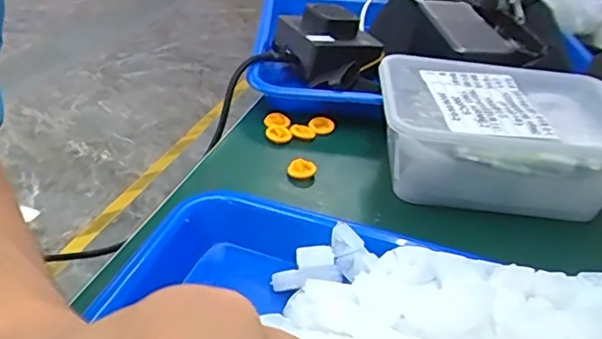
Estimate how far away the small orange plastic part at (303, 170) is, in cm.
40.9
